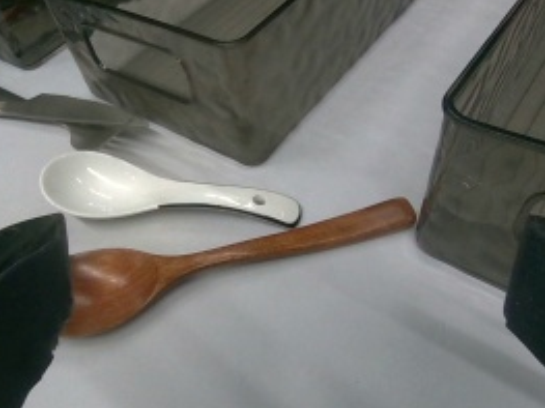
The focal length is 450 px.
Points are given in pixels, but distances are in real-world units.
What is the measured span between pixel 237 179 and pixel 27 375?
0.587 feet

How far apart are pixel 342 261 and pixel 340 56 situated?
0.13 m

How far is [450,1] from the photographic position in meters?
0.33

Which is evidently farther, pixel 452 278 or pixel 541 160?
pixel 452 278

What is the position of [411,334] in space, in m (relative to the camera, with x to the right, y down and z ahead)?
(0.054, 0.051, 0.180)

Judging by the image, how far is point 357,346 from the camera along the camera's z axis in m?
0.18

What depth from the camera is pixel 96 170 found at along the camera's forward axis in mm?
237

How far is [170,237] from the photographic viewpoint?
221 mm

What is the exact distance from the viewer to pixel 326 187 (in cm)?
23.2

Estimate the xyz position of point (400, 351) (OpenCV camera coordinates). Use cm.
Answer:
(4.9, 5.6, 17.6)

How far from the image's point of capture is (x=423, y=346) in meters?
0.18

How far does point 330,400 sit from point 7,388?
128 mm

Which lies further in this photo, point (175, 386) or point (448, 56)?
point (448, 56)

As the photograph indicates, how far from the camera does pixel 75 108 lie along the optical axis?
0.28m

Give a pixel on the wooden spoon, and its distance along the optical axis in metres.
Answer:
(218, 259), 0.198 metres

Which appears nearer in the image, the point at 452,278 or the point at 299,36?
the point at 452,278

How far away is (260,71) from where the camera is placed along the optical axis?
8.15 inches

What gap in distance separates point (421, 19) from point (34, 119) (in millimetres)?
270
